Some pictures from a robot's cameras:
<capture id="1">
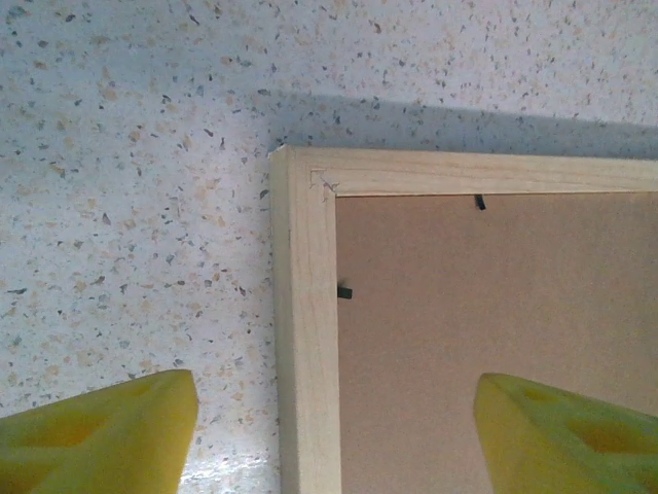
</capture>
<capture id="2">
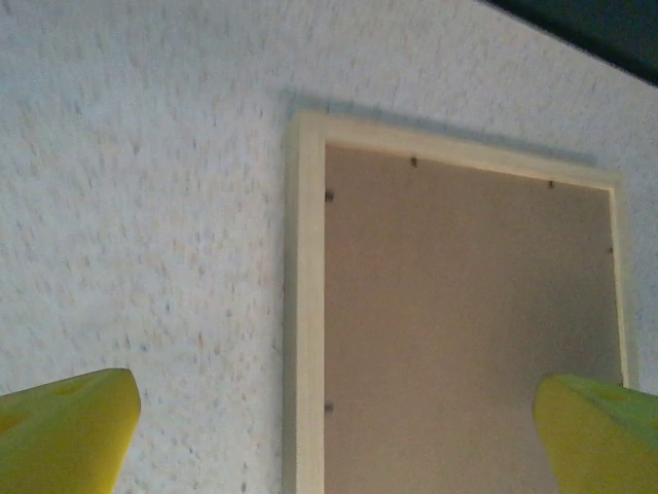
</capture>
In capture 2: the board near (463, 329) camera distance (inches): 12.1
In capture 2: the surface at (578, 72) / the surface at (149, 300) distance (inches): 18.4
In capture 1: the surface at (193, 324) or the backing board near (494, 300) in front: surface at (193, 324)
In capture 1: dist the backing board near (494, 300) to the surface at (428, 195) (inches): 2.9
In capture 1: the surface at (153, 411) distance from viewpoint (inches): 2.9
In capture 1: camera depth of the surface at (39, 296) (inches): 5.3
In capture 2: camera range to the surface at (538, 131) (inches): 15.1
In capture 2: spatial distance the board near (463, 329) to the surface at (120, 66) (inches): 11.6
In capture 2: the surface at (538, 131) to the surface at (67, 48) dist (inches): 15.2
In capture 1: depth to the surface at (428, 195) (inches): 6.8
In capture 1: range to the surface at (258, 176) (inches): 6.4
